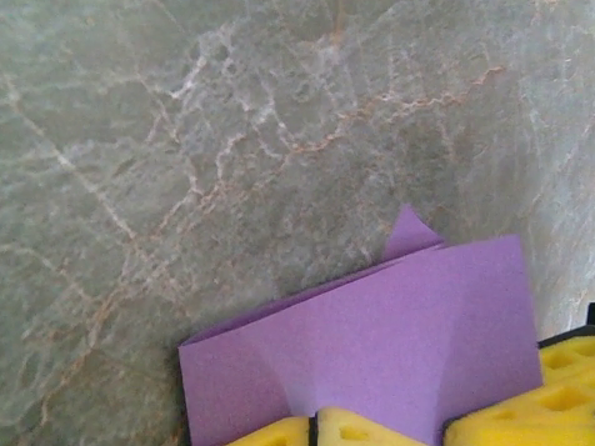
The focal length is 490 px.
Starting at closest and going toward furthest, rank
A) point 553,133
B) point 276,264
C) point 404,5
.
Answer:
point 276,264 < point 404,5 < point 553,133

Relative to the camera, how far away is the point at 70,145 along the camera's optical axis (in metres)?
0.06

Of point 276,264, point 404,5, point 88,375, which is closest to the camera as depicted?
point 88,375

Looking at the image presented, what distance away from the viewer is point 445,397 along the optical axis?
11.6 cm

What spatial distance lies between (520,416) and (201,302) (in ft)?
0.27

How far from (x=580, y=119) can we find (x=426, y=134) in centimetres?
13.5

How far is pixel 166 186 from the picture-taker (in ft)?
0.24

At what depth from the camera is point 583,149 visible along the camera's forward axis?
8.88 inches

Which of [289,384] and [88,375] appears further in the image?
[289,384]

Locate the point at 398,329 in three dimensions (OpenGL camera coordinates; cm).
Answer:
(2.3, -2.4, -10.9)

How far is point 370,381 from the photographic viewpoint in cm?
10.4

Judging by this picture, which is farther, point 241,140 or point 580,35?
point 580,35

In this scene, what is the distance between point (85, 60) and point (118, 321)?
0.03 m

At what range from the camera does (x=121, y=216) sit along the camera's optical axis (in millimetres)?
68

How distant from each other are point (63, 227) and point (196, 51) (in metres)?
0.03

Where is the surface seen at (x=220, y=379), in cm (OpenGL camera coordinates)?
(-1.3, -2.6, -8.1)

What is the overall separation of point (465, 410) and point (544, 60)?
13.0 cm

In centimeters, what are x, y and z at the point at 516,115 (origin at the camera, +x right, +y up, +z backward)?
(7.4, 3.6, -16.4)

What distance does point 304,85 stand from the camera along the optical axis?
0.09m

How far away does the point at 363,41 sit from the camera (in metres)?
0.10

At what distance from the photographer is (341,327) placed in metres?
0.10

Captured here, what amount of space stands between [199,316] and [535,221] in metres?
0.15

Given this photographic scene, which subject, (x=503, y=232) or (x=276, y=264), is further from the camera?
(x=503, y=232)
